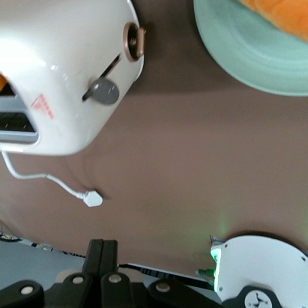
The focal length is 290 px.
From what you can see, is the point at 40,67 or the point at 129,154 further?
the point at 129,154

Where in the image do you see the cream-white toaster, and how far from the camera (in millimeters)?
(30, 59), 202 millimeters

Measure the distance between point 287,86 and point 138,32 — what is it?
0.540 feet

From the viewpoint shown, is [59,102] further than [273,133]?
No

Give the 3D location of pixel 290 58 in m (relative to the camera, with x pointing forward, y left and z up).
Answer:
(0.305, -0.137, 0.097)

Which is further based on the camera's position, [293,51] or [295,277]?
[295,277]

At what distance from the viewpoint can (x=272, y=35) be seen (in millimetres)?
296

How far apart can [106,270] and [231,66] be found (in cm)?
25.9

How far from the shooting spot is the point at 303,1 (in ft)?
0.775

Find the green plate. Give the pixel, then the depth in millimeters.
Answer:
[254, 59], 312 millimeters

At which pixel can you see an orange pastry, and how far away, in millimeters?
(299, 3), 237 millimeters

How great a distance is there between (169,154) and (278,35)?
8.90 inches

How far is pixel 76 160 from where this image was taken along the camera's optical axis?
1.796 ft

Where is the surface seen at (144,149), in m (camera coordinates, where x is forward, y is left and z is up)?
(0.471, 0.016, 0.007)

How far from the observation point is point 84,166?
0.556 meters

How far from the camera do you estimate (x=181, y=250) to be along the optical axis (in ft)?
2.176

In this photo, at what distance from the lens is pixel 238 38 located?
0.305 metres

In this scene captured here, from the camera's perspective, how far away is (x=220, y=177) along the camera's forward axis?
0.464m

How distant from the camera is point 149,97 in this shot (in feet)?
1.302

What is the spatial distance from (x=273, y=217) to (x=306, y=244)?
0.082 m
